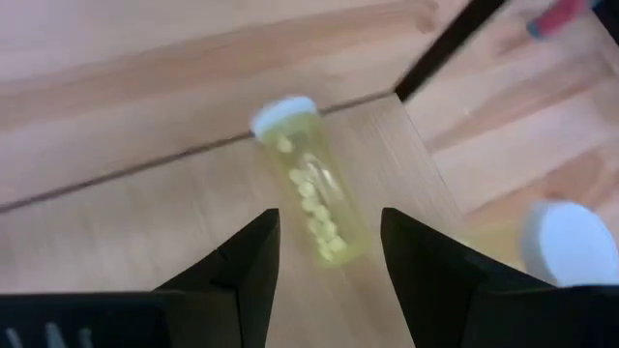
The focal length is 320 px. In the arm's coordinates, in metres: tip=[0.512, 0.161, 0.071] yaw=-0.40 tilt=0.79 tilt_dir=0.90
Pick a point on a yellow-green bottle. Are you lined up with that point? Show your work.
Yellow-green bottle: at (308, 179)
Where the gripper would land if it went straight down: (320, 235)
Gap right in the picture ≈ -0.007 m
Gap up in the picture ≈ 0.020 m
Picture right, in the arm's axes = (cos(yaw), sin(yaw)) = (cos(-0.40), sin(-0.40)) = (0.921, -0.389)
Picture up, in the arm's axes = (-sin(yaw), cos(yaw)) = (0.389, 0.921)
Move = gap right × picture right + gap up × picture up = -0.007 × (0.921, -0.389) + 0.020 × (0.389, 0.921) = (0.001, 0.021) m
Target = tip + move = (0.512, 0.161) + (0.001, 0.021) = (0.513, 0.182) m
Distance to move = √(0.001² + 0.021²) = 0.021 m
Lined up (within 0.02 m)? 0.021 ≥ 0.02, so no
